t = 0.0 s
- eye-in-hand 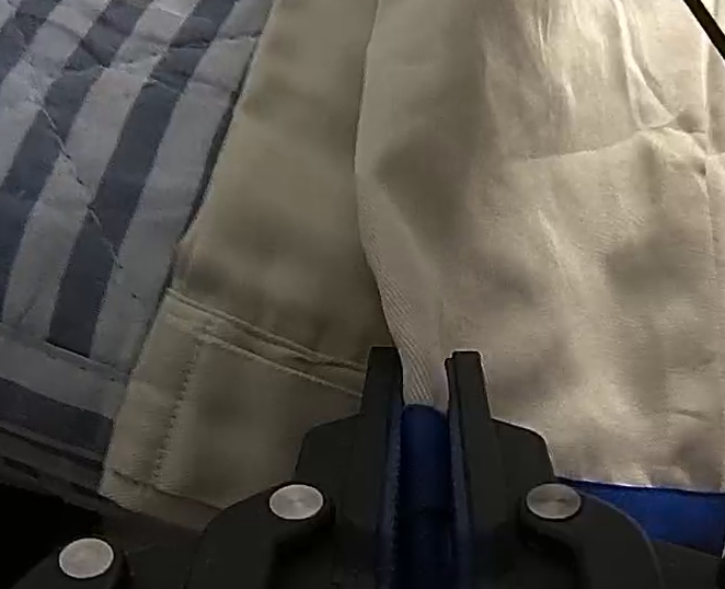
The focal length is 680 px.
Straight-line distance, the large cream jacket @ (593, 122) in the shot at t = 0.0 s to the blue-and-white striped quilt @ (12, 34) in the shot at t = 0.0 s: 6.5 in.
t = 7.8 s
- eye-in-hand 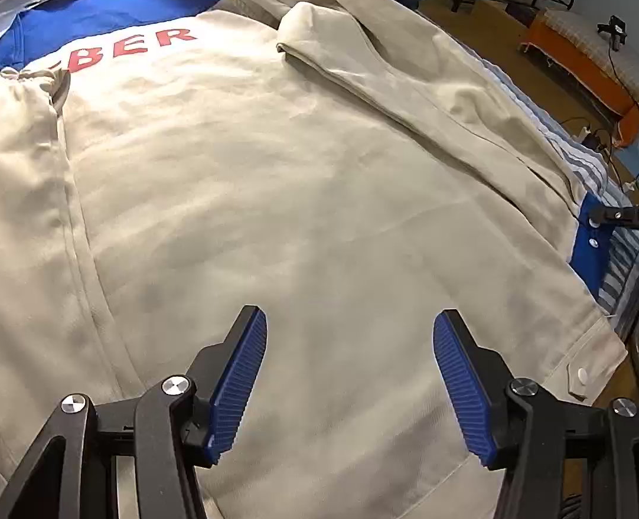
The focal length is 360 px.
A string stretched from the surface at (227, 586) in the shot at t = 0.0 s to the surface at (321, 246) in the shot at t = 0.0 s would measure 3.8 in.
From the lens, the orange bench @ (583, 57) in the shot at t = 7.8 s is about 43.1 in away.
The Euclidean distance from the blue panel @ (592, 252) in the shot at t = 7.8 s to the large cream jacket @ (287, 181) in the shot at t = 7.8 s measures 11.2 in.
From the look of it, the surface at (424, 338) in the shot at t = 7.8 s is 8.2 in from the camera.
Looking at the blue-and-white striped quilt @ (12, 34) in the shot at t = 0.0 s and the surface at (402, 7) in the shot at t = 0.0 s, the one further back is the surface at (402, 7) in the shot at t = 0.0 s.
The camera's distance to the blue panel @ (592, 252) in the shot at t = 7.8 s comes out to 10.9 in.
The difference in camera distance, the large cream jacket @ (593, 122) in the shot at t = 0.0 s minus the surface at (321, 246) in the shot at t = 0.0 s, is 1.3 in.
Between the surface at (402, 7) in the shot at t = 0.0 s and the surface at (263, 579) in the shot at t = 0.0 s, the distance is 6.0 in.
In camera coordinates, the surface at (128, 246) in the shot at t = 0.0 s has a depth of 5.9 in.
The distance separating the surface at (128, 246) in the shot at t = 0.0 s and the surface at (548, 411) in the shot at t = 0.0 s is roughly 4.0 in.
